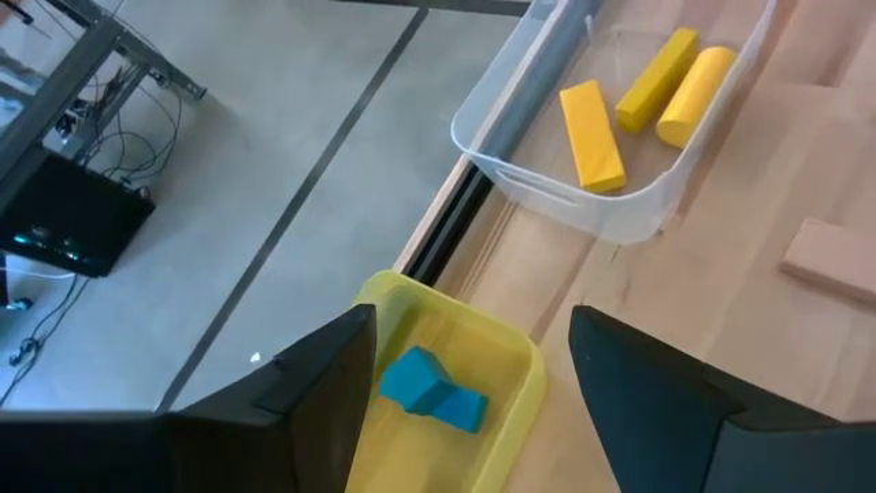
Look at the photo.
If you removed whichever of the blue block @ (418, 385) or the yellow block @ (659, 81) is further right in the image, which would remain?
the blue block
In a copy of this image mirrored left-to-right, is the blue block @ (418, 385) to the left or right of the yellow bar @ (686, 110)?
right
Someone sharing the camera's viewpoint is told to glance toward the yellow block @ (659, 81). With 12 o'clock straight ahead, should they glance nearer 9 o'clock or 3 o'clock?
3 o'clock
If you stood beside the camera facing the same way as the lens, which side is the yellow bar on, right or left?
right
